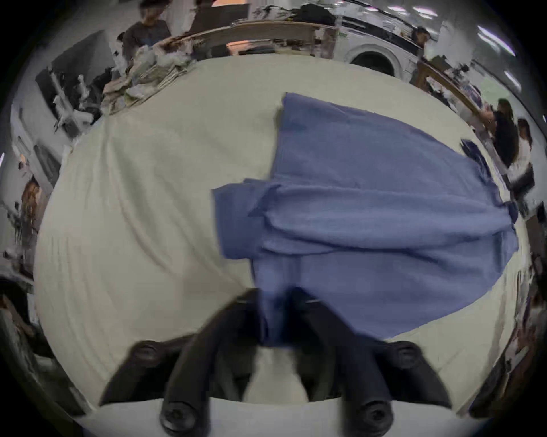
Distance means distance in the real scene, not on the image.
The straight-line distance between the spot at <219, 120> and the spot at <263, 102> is 7.0 cm.
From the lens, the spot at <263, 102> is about 19.4 cm away.
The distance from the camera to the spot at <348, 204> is 10.8 cm.
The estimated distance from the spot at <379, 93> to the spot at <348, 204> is 36.7 cm.
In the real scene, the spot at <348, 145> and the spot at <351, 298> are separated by 13.5 cm, point to point.
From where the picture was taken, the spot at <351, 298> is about 9.4 cm away.
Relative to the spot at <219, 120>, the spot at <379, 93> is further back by 7.0 cm.
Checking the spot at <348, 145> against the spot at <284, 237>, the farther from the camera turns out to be the spot at <348, 145>.
